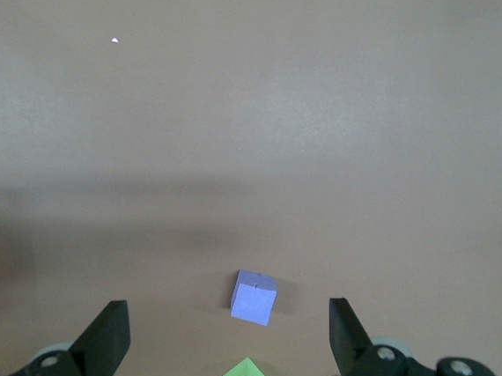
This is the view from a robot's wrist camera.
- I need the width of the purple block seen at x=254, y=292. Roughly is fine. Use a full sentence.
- The purple block seen at x=254, y=292 is roughly 7 centimeters across.
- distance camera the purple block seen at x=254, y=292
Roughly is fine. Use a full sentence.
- The distance between the lens and the purple block seen at x=254, y=292 is 54 centimeters.
